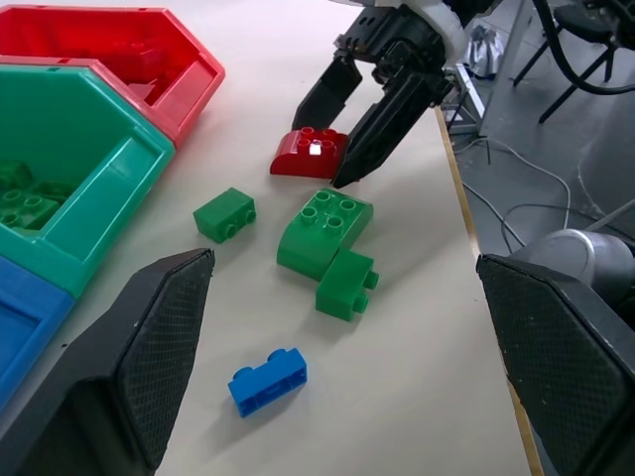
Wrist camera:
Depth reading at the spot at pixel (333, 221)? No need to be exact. 215 millimeters.
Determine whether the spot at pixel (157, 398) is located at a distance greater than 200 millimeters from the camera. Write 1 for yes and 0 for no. 0
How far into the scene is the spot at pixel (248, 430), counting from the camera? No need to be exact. 155 millimeters.
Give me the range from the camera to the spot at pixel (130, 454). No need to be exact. 62 millimeters.
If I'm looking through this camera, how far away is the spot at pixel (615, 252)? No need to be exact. 336 millimeters.
